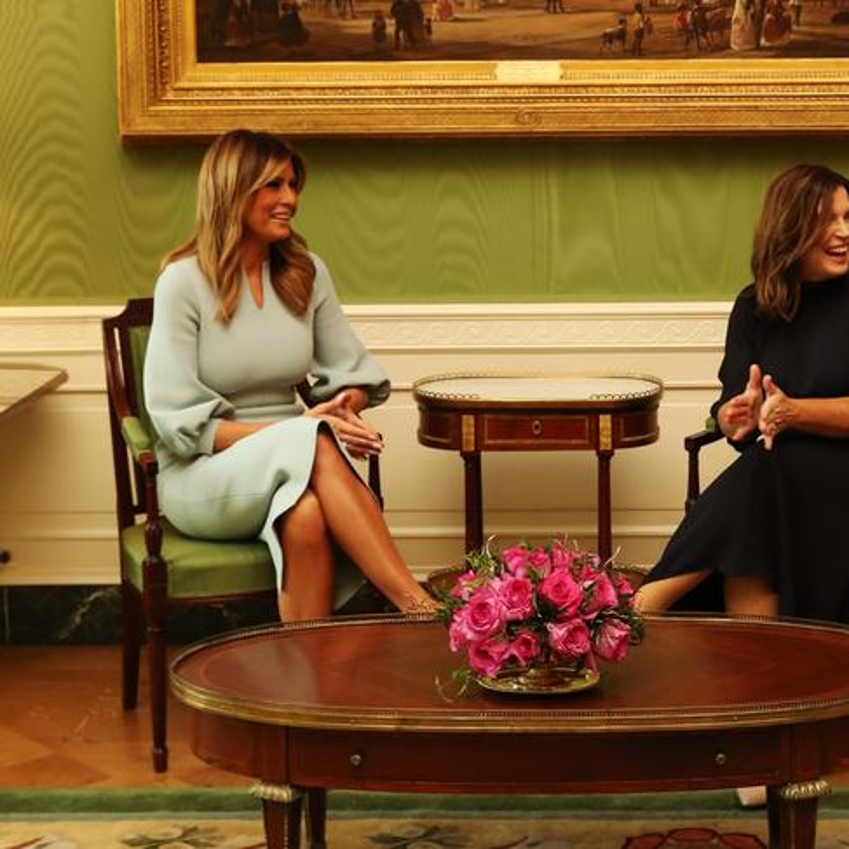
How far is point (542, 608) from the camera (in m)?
3.080
